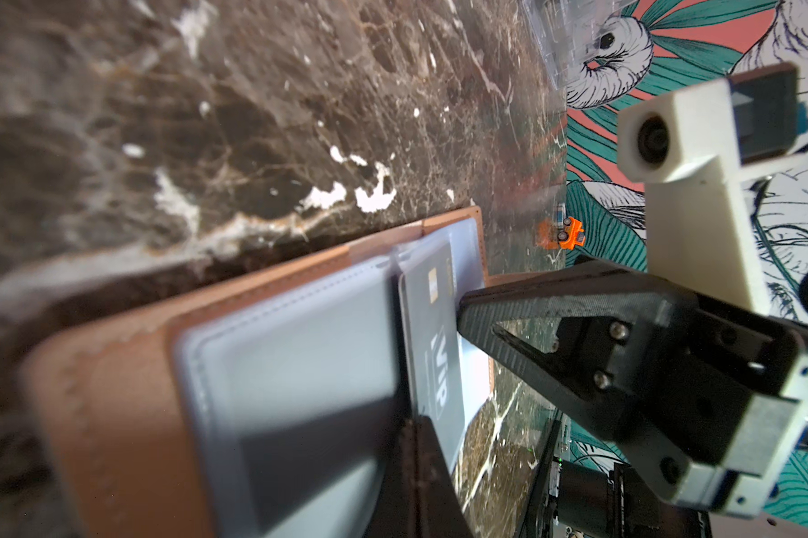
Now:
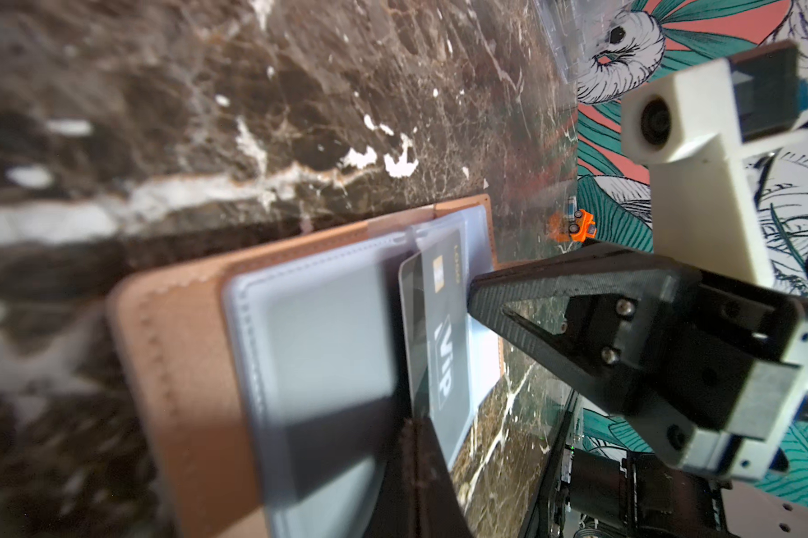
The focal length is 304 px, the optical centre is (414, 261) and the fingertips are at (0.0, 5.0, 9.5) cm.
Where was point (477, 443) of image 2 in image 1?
[462, 480]
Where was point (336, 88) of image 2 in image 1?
[294, 119]
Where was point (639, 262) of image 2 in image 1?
[634, 285]
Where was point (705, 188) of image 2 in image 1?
[702, 209]
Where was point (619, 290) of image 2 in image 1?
[613, 313]
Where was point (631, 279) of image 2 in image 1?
[626, 302]
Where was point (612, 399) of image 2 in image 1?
[604, 426]
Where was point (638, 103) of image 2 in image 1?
[635, 121]
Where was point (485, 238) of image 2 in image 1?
[476, 252]
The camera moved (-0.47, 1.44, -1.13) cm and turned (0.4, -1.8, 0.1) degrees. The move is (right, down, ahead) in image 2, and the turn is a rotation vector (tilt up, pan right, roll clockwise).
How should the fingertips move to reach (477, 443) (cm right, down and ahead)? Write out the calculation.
Match in image 1: (462, 480)
Lens distortion: small
Corrected for the turn = (462, 480) rotated by (-0.4, 1.8, -0.1) degrees = (473, 484)
Disparity in y = 484 − 443 = 41 px
Pixels from centre = 484 − 261 = 223 px
Depth = (focal length × move down − pixels from centre × move ahead) / disparity = (304 × 1.44 − 223 × (-1.13)) / 41 = (437.76 − (-251.99)) / 41 = 689.75 / 41 = 16.8 cm
Right of the camera ≈ 3.5 cm
Down from the camera ≈ 9.5 cm
Offset = (right, down, depth) − fingertips = (3.5, 9.5, 16.8) − (0.0, 5.0, 9.5) = (3.5, 4.5, 7.3) cm
Would the fingertips close on that exact spot? no
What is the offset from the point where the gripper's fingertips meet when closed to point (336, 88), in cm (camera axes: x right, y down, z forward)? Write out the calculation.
Match in image 1: (294, 119)
Lens distortion: small
Corrected for the turn = (294, 119) rotated by (-0.4, 1.8, -0.1) degrees = (305, 123)
Disparity in y = 123 − 88 = 35 px
Pixels from centre = 123 − 261 = -138 px
Depth = (focal length × move down − pixels from centre × move ahead) / disparity = (304 × 1.44 − (-138) × (-1.13)) / 35 = (437.76 − 155.94) / 35 = 281.82 / 35 = 8.1 cm
Right of the camera ≈ -2.1 cm
Down from the camera ≈ -4.3 cm
Offset = (right, down, depth) − fingertips = (-2.1, -4.3, 8.1) − (0.0, 5.0, 9.5) = (-2.1, -9.3, -1.4) cm
Would the fingertips close on that exact spot? no
